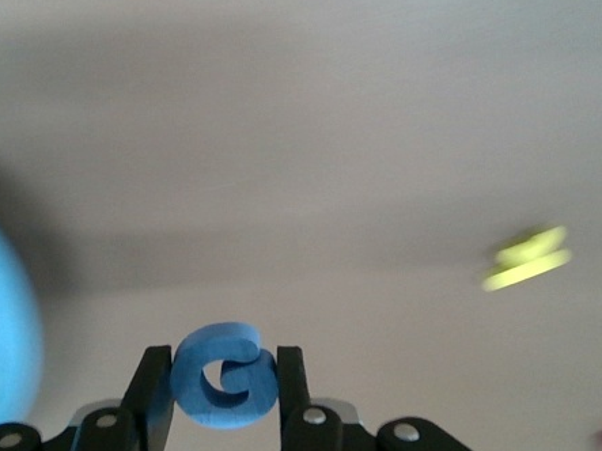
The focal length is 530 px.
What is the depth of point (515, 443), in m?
0.305
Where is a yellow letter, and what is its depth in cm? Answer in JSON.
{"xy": [526, 258], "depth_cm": 25.8}
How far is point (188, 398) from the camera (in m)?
0.150
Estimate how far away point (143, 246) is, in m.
0.261
